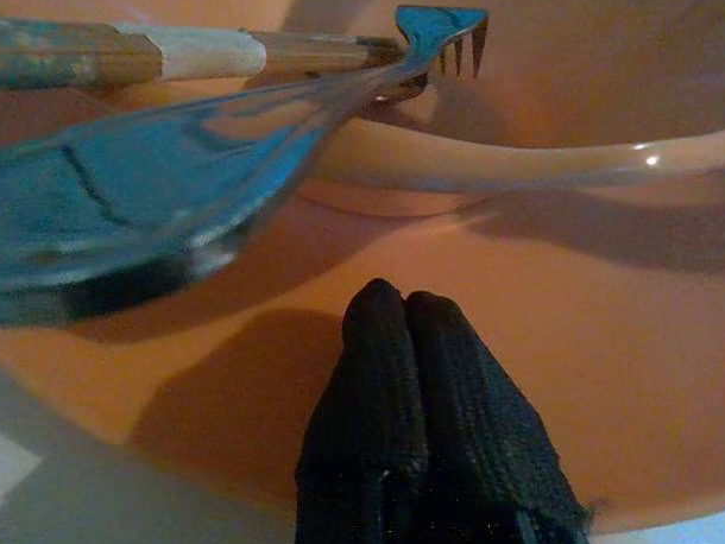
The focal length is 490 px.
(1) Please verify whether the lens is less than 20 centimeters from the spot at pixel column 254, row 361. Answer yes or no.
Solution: yes
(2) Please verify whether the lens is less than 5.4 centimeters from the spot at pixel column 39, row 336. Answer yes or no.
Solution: no
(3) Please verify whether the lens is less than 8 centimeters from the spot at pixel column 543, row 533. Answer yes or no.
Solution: yes
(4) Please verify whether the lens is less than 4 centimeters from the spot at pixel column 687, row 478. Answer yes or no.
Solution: no
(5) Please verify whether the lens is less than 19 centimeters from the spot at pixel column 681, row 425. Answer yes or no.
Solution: yes
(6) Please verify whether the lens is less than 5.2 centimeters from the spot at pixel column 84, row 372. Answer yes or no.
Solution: no
